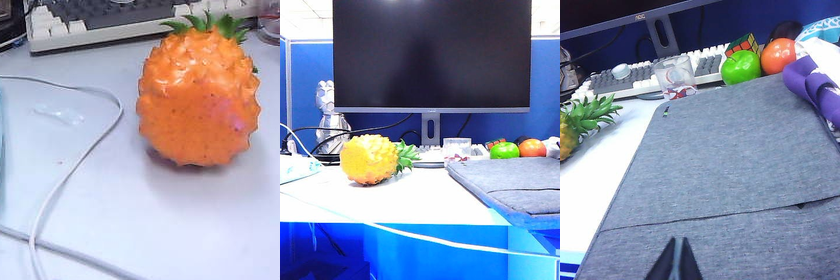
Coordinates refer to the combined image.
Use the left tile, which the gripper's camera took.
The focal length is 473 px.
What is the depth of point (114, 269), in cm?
30.9
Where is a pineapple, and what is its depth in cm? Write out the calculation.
Location: (198, 96)
Endpoints: (138, 93), (259, 88)
Size in pixels = √((259 − 138)² + (93 − 88)²) = 121 px
Actual size ≈ 9.2 cm
Distance = focal length × actual size / size in pixels = 473 × 9.2 / 121 = 36.0 cm
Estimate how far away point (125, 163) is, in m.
0.408
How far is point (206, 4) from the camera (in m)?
0.651
